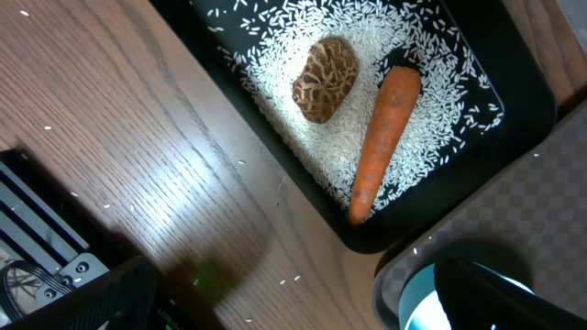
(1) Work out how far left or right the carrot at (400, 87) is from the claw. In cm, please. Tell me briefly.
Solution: Maybe 7.8 centimetres right.
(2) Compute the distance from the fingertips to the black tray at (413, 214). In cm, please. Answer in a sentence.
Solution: The fingertips are 19.4 centimetres from the black tray at (413, 214).
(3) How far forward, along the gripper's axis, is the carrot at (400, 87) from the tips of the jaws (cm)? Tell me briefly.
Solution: Close to 15.3 centimetres.
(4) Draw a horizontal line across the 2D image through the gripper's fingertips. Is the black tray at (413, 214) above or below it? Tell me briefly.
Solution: In the 2D image, the black tray at (413, 214) is above the gripper's fingertips.
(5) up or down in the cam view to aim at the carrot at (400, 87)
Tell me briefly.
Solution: Looks like up.
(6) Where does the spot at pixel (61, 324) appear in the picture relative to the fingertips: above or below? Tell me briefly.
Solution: In the picture, the spot at pixel (61, 324) is below the fingertips.
